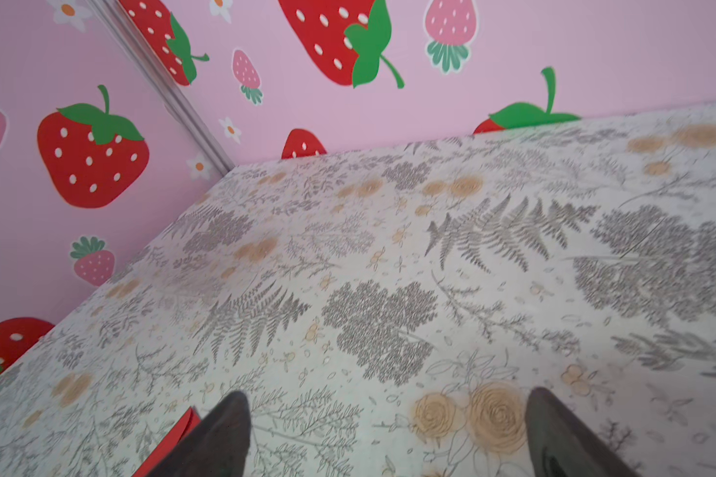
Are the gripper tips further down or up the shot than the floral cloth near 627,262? down
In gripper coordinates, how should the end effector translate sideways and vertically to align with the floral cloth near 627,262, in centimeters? right by 17.9 centimeters / down by 4.6 centimeters
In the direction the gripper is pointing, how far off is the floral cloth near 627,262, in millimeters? around 146 millimeters
